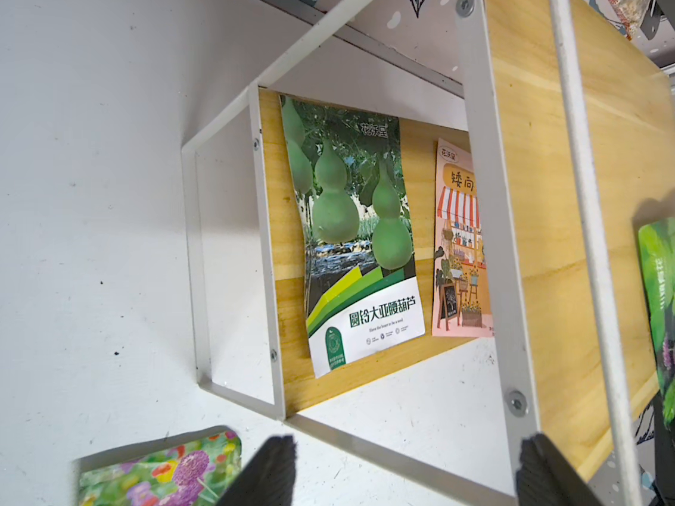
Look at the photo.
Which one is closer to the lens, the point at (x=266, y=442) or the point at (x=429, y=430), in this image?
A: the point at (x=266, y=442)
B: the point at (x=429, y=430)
A: the point at (x=266, y=442)
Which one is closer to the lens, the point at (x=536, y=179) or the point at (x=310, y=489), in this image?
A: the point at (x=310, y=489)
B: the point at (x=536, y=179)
B: the point at (x=536, y=179)
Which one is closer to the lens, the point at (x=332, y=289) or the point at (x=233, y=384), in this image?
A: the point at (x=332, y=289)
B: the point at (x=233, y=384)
A: the point at (x=332, y=289)
